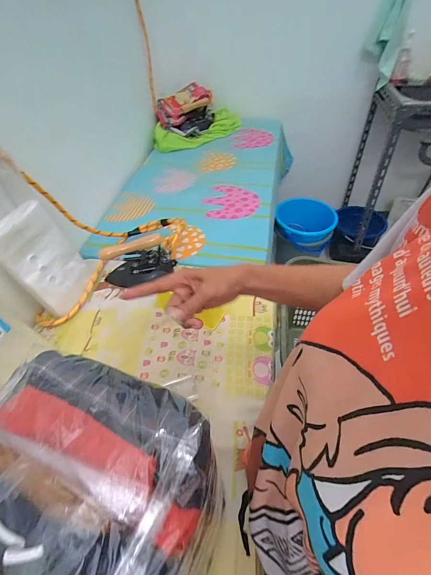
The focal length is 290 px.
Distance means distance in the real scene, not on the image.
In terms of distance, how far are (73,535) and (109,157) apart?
1.64m

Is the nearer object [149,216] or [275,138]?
[149,216]

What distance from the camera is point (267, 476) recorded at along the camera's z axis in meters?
0.34

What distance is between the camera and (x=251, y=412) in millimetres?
576

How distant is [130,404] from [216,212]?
86.8 centimetres

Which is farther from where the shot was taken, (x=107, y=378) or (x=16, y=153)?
(x=16, y=153)

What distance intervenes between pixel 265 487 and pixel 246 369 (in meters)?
0.31

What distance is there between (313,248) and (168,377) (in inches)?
51.39

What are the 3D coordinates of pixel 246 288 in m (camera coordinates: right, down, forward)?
(0.044, 0.001, 0.418)

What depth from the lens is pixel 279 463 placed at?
326 mm

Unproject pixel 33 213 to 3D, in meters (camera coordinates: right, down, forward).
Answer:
(-0.404, -0.164, 0.651)

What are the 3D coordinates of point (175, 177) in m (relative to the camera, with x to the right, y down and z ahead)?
(-0.177, -0.482, 1.281)

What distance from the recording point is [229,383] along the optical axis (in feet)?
2.03

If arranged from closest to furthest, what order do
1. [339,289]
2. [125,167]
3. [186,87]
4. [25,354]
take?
[339,289]
[25,354]
[186,87]
[125,167]

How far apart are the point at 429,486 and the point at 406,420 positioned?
0.03 m

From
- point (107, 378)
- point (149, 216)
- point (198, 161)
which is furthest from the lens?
point (198, 161)

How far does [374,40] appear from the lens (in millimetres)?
1431

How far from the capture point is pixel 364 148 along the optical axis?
171.8 cm

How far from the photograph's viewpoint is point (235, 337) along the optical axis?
2.282ft

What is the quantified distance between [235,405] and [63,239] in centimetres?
58.7

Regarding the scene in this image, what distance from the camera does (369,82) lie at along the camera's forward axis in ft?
5.68

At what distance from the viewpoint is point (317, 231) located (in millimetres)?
1639
